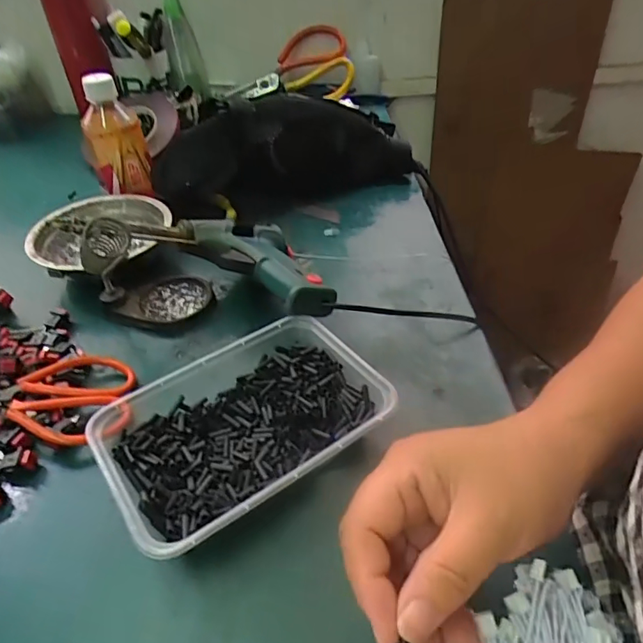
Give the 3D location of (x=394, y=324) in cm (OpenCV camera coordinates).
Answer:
(5.9, 0.2, 41.5)

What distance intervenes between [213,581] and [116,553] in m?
0.059

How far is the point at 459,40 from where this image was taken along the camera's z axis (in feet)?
2.241

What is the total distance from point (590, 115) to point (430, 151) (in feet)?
0.806

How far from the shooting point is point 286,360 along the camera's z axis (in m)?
0.358

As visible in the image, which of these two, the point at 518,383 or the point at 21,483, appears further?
the point at 518,383

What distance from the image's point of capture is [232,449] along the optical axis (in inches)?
12.68

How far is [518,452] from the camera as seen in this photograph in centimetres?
21.6

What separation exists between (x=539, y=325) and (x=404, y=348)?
0.780 meters

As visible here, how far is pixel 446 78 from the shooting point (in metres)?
0.752

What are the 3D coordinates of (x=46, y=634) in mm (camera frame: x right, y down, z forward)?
(-139, 158, 258)

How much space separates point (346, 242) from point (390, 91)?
0.362m

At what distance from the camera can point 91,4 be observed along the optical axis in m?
0.679

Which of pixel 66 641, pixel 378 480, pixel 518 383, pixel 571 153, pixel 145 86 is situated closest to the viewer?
pixel 378 480

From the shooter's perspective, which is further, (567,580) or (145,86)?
(145,86)

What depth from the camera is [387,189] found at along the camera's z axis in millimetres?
575

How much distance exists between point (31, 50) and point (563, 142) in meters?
0.789

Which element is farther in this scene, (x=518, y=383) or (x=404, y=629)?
(x=518, y=383)

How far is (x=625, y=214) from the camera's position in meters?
0.914

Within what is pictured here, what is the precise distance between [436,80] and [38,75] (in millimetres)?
578

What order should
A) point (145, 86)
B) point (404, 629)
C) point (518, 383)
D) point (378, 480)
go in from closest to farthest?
point (404, 629)
point (378, 480)
point (145, 86)
point (518, 383)

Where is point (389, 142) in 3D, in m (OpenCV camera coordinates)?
(0.076, -0.200, 0.570)

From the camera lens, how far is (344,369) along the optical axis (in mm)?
342
